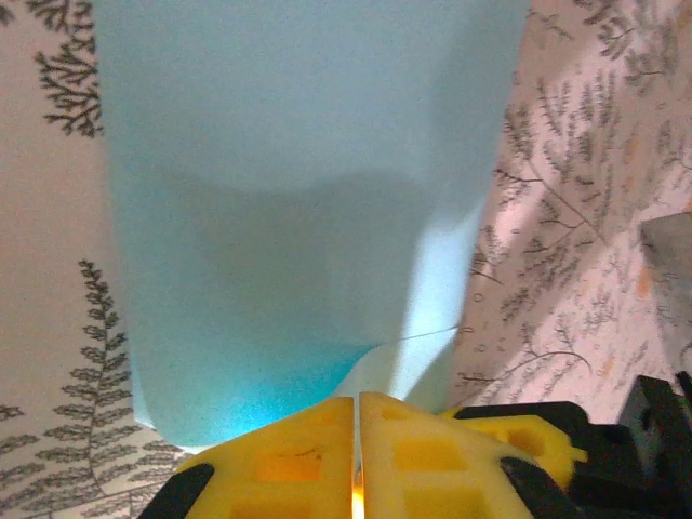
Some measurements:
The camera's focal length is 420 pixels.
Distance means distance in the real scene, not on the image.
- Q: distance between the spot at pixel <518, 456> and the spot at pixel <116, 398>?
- Approx. 2.8 inches
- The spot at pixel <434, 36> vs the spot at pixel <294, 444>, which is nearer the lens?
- The spot at pixel <294, 444>
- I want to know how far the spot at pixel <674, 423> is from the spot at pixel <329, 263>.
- Approx. 4.0 inches
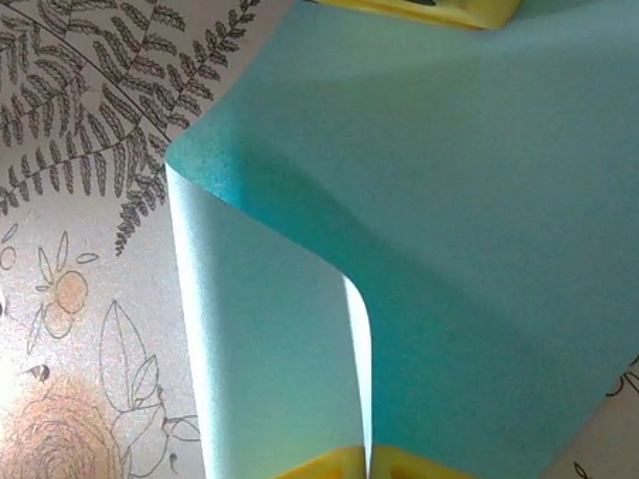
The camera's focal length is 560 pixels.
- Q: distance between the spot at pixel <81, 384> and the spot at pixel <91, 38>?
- Approx. 3.5 inches
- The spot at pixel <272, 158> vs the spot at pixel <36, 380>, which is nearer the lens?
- The spot at pixel <272, 158>
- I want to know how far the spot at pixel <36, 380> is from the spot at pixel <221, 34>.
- Approx. 3.8 inches
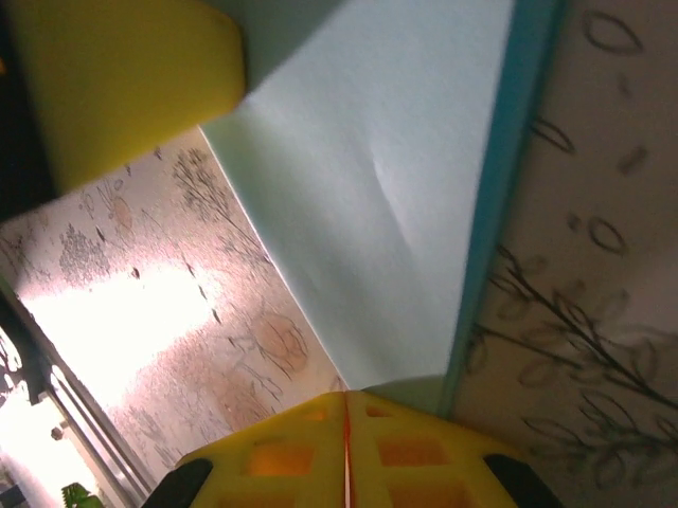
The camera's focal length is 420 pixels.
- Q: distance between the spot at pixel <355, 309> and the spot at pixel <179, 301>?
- Approx. 2.8 inches
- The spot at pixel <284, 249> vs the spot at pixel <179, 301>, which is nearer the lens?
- The spot at pixel <284, 249>
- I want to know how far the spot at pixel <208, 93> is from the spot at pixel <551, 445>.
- Approx. 3.3 inches
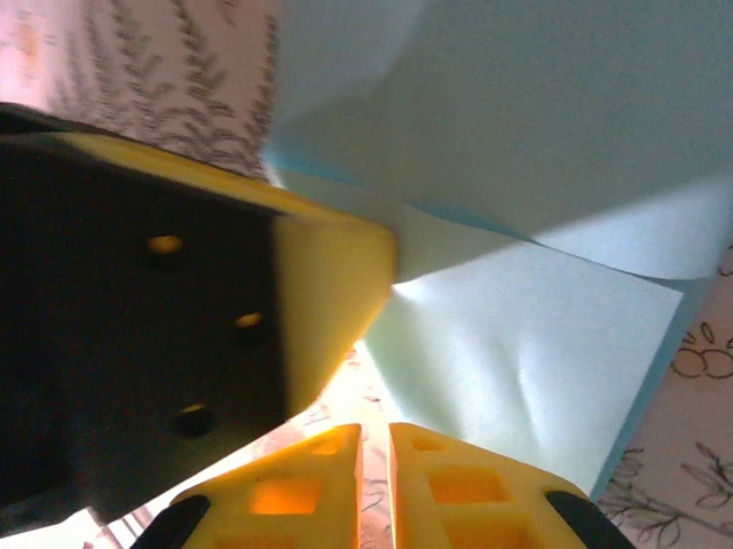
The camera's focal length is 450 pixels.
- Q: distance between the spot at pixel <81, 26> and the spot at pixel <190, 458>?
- Approx. 6.3 inches
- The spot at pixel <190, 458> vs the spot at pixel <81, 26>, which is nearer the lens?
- The spot at pixel <190, 458>
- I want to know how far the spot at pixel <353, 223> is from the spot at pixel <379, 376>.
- Approx. 1.8 inches
